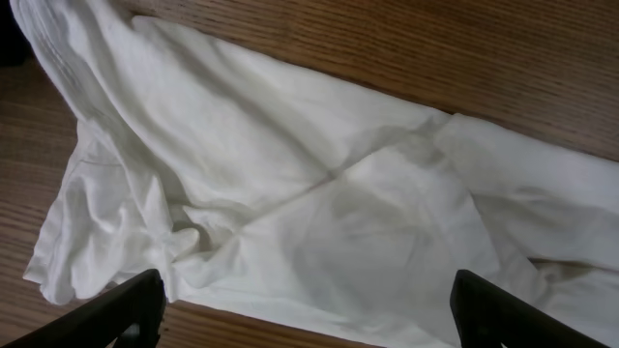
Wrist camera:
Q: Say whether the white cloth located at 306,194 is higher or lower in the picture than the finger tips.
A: The white cloth located at 306,194 is higher in the picture.
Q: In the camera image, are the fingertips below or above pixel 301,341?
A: The fingertips appear above pixel 301,341 in the camera image.
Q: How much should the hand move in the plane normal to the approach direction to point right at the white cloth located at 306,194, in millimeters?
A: The gripper should go 2 mm to the left and 22 mm down.
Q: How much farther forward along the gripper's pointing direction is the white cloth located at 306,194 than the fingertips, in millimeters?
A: 93 mm or so.
